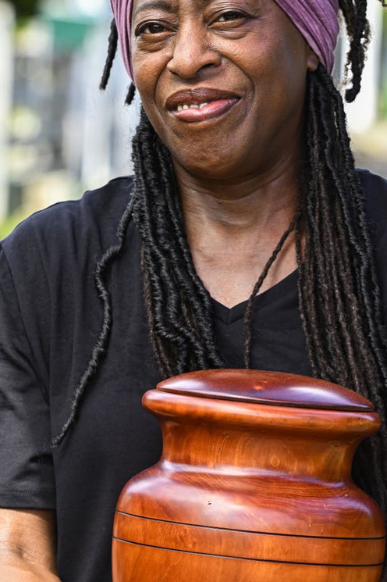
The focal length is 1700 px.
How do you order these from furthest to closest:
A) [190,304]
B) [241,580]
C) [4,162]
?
[4,162]
[190,304]
[241,580]

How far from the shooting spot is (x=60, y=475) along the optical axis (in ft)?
6.77

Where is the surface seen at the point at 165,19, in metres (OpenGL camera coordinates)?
(-0.03, 0.32, -2.02)

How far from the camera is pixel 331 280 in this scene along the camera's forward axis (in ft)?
6.70

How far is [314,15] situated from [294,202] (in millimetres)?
237

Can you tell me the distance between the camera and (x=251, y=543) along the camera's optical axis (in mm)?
1719

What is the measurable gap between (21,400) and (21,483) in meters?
0.10

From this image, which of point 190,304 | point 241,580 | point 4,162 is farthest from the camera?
point 4,162

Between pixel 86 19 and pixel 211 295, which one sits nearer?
pixel 211 295

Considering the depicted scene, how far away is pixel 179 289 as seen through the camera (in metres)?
2.07

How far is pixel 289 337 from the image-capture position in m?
2.05

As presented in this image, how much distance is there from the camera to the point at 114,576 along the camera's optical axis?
186 centimetres

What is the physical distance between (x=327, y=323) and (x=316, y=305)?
1.3 inches

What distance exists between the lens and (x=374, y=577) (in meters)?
1.80

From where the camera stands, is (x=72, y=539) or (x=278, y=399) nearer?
(x=278, y=399)

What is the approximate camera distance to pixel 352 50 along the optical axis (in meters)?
2.33

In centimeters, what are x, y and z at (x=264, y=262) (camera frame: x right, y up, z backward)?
(9, 4, -211)

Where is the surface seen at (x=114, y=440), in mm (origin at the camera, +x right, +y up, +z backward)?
(-95, -180, -2044)

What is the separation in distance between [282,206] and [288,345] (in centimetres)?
19

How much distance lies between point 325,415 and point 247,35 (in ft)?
1.65

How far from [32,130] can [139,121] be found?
552 inches

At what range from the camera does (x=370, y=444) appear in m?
1.99

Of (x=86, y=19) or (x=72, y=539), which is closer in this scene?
(x=72, y=539)
